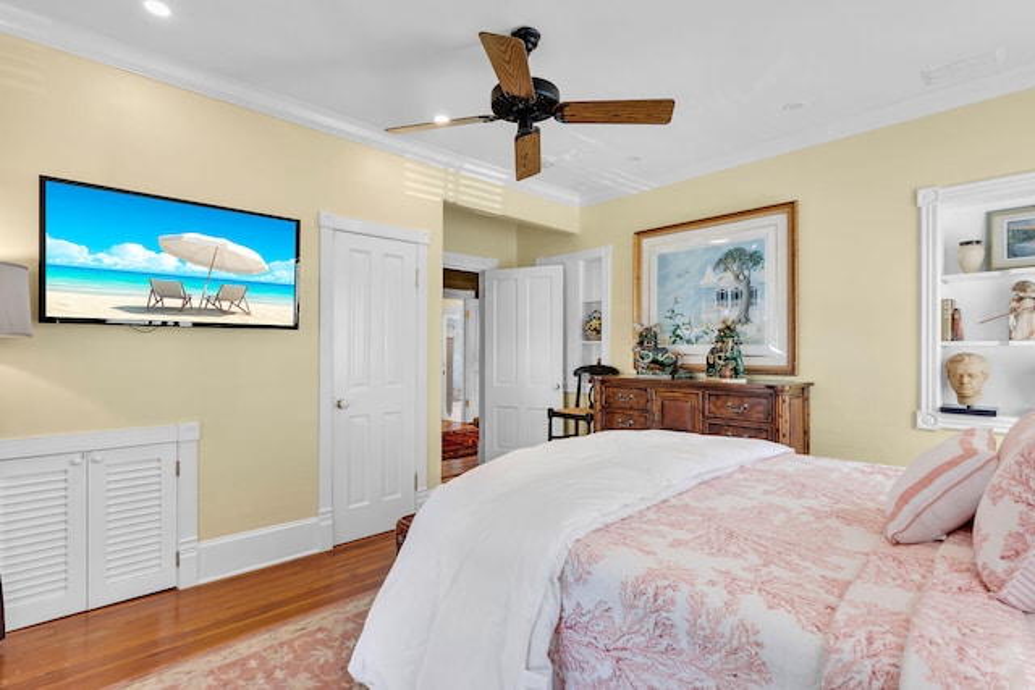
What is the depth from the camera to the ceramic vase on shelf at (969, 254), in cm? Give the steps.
Edges: (971, 239), (971, 273)
True size across the view ≈ 18.4 cm
Size in pixels = 273 - 239 = 34 px
Focal length ≈ 540 px
Distance from the camera = focal length · true size / size in pixels = 540 · 18.4 / 34 = 292.2 cm
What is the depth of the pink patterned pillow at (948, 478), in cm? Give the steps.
Edges: (884, 531), (997, 452)
True size across the view ≈ 34.5 cm
Size in pixels = √((997 - 884)² + (531 - 452)²) = 138 px
Distance from the camera = focal length · true size / size in pixels = 540 · 34.5 / 138 = 135.0 cm
